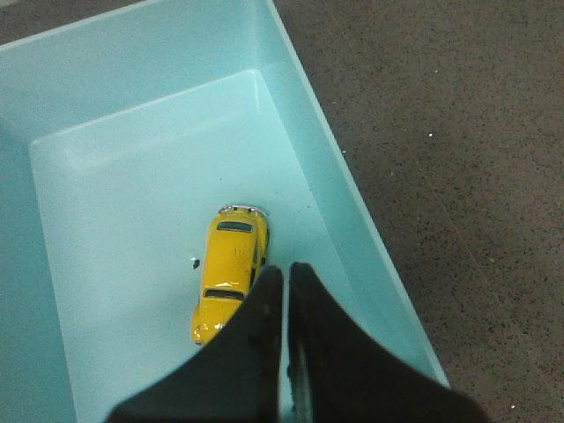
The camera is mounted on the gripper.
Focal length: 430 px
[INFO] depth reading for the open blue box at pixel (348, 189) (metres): 0.26
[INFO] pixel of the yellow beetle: (231, 274)
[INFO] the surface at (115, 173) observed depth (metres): 0.37
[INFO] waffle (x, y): not in frame
